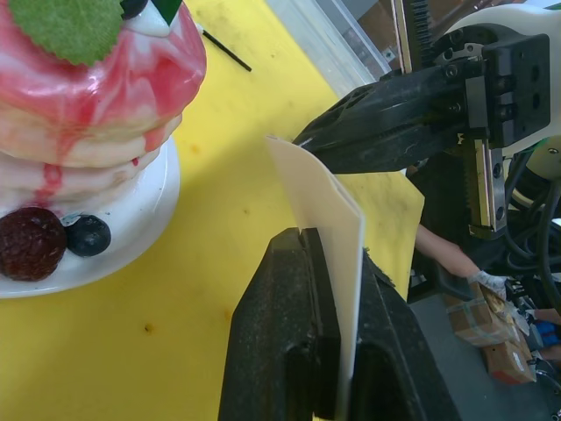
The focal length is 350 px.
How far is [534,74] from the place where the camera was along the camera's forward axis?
0.416 ft

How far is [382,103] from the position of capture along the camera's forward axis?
11.7 cm

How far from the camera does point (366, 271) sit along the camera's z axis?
6.2 centimetres

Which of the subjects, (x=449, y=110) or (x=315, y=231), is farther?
(x=449, y=110)

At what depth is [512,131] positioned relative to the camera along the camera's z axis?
0.418 ft

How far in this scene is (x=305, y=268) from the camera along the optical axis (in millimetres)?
62

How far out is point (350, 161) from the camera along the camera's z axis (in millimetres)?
120

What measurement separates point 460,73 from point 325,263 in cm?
10.7

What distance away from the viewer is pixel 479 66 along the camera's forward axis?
12.5cm

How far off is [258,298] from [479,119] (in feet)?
0.39

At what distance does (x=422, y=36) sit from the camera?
0.461 ft

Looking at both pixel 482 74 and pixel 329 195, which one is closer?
pixel 329 195

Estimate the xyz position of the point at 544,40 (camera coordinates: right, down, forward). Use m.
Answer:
(0.097, -0.062, 0.124)

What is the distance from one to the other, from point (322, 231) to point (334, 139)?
52 millimetres

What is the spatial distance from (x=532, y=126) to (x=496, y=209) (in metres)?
0.04

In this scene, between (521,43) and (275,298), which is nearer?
(275,298)

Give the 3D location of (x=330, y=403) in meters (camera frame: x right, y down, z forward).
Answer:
(0.008, 0.029, 0.052)

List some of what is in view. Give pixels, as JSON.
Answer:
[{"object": "plate", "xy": [131, 237]}]
